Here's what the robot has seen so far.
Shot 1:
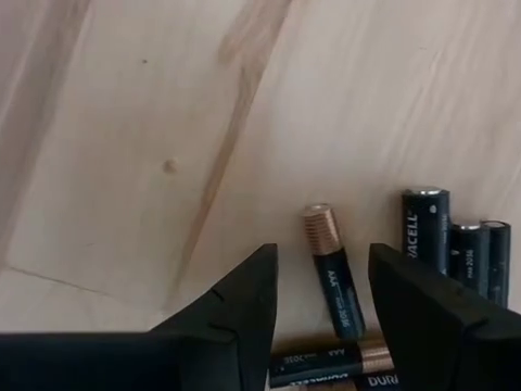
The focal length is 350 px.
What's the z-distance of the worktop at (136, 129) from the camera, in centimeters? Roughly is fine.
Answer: 10
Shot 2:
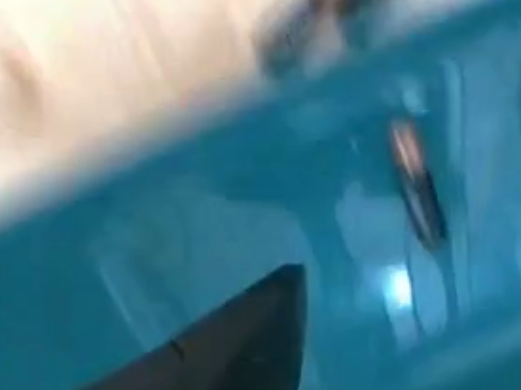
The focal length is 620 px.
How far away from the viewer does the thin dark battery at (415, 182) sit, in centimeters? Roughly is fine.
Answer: 21
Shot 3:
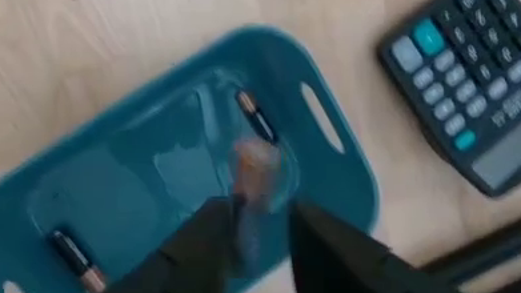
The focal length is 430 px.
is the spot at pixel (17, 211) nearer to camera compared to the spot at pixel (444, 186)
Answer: yes
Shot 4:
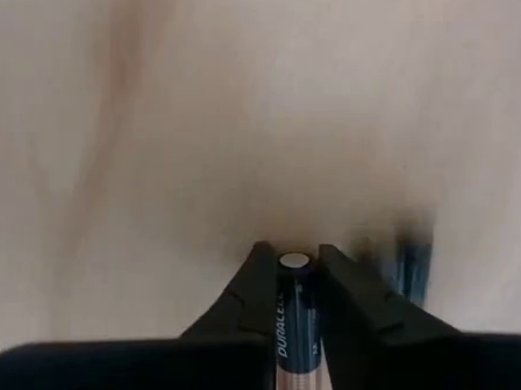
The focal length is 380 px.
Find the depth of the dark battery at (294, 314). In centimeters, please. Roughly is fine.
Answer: 9
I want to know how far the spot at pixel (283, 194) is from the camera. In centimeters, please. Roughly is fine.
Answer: 11
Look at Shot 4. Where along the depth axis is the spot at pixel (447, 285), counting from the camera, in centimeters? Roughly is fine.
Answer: 13
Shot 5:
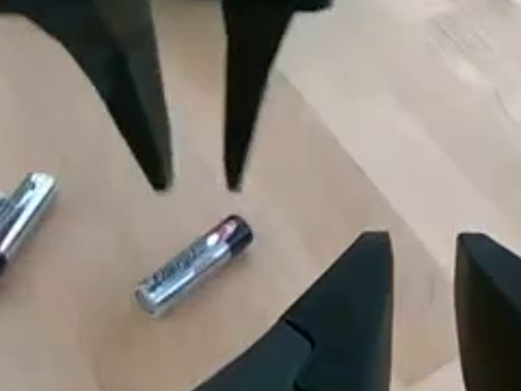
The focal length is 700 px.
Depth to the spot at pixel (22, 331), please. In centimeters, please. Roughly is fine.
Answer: 26
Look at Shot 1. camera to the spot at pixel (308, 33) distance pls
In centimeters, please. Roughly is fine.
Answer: 10
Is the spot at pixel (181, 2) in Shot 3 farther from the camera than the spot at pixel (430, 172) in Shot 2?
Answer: yes
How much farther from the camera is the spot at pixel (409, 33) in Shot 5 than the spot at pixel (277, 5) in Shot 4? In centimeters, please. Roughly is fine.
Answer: 31
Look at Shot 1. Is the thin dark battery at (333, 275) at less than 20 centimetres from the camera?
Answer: yes
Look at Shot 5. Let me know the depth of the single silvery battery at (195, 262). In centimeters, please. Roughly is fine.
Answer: 27
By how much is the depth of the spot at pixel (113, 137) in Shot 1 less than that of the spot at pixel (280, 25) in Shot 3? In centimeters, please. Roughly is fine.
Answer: 21
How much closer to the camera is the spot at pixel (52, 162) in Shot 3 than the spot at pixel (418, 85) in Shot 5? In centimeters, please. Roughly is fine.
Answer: 11
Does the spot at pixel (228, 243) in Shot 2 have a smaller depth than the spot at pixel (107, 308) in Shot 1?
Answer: no
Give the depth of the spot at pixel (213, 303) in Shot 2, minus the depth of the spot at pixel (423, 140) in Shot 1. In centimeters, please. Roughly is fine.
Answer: 11
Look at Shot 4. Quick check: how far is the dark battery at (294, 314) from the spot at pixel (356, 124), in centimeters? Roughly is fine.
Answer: 5
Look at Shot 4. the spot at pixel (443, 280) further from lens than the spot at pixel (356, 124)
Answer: yes
